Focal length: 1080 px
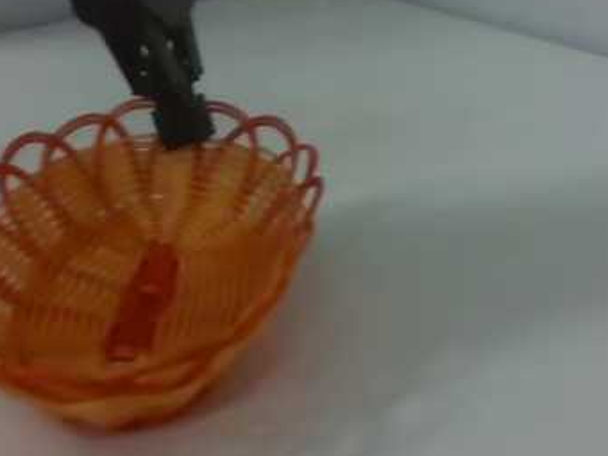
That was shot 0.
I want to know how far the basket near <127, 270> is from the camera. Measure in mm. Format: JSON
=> {"answer_mm": 403}
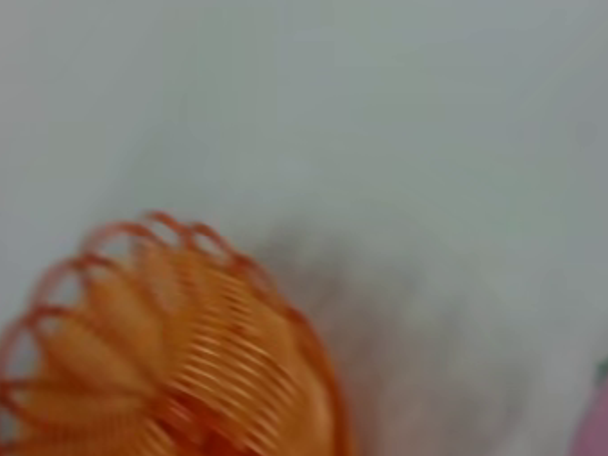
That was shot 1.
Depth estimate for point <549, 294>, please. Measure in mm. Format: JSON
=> {"answer_mm": 318}
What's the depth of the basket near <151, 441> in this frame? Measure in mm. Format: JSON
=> {"answer_mm": 388}
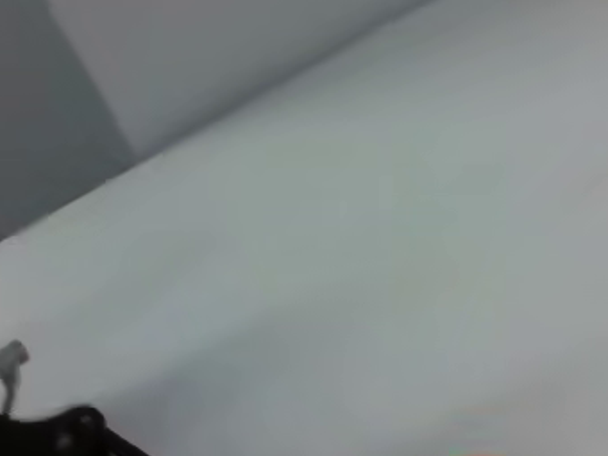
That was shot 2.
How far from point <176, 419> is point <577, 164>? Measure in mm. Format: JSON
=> {"answer_mm": 229}
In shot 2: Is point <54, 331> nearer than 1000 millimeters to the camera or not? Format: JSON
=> {"answer": true}
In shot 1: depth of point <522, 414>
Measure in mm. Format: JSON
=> {"answer_mm": 307}
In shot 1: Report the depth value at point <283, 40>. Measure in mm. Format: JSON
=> {"answer_mm": 458}
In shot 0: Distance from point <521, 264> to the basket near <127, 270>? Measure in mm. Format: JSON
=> {"answer_mm": 153}
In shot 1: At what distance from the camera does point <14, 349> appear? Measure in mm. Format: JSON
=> {"answer_mm": 470}
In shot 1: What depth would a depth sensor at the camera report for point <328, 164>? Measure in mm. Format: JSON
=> {"answer_mm": 405}
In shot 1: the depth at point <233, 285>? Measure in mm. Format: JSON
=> {"answer_mm": 368}
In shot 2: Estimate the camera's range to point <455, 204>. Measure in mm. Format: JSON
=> {"answer_mm": 550}
